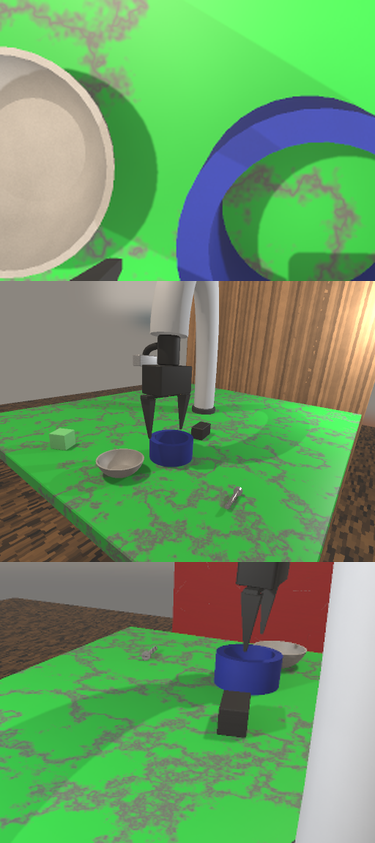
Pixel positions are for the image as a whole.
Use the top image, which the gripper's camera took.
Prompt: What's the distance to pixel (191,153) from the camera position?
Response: Roughly 202 mm from the viewpoint.

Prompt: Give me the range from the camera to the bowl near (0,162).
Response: Its depth is about 214 mm.

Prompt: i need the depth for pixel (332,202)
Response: Maybe 195 mm.

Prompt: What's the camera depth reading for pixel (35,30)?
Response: The depth is 204 mm.

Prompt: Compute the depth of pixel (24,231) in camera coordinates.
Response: Approximately 207 mm.

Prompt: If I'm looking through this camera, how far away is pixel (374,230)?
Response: That's 194 mm.

